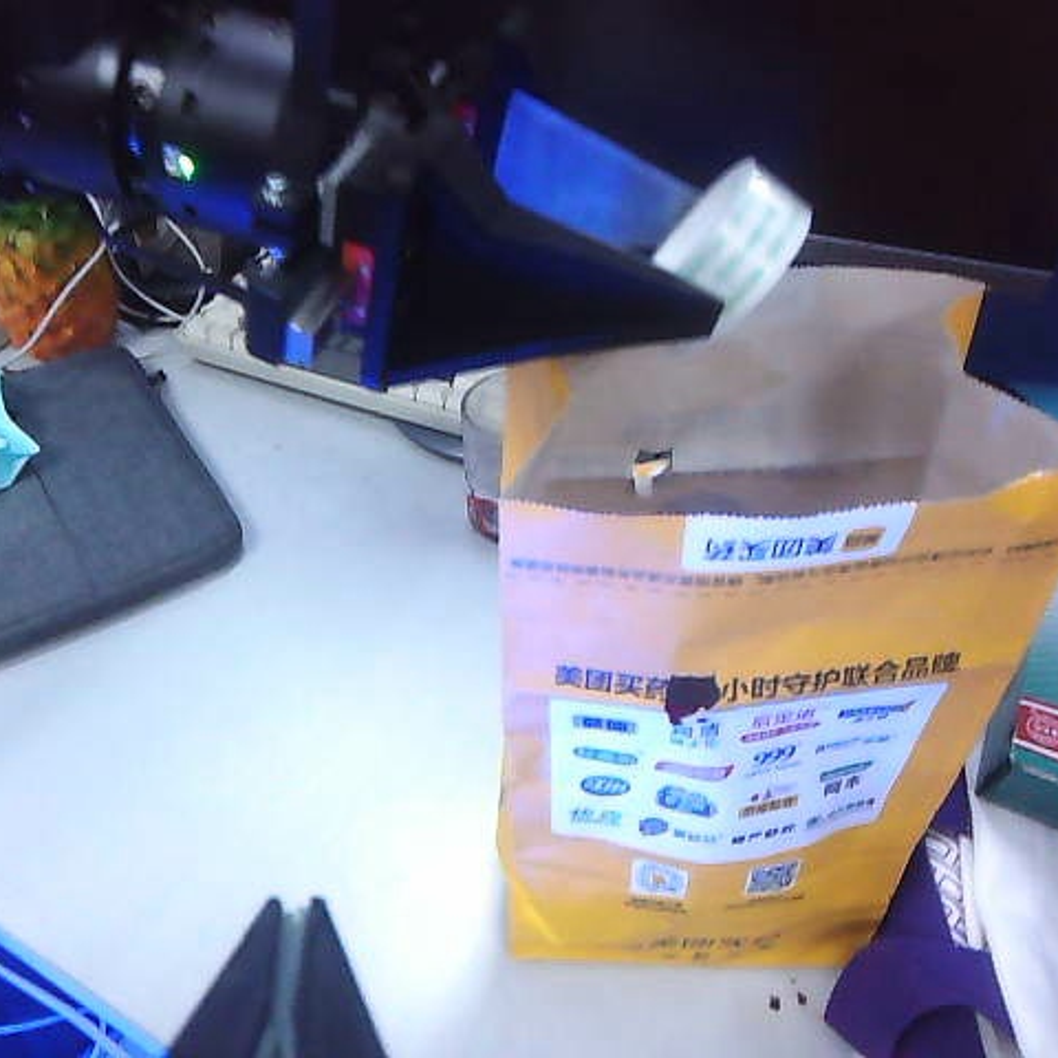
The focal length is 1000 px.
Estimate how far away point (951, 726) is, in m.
0.313
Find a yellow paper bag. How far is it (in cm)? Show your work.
Location: (763, 649)
Edge pixels: (502, 614), (1036, 618)
Span in pixels = sqrt((1036 - 502)**2 + (618 - 614)**2) = 534 px
Physical span ~ 14.6 cm
Depth = focal length * physical span / span in pixels = 1000 * 14.6 / 534 = 27.3 cm
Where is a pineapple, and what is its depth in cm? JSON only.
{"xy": [34, 236], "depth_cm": 76.0}
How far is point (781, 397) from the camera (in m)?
0.344
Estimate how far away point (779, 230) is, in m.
0.238
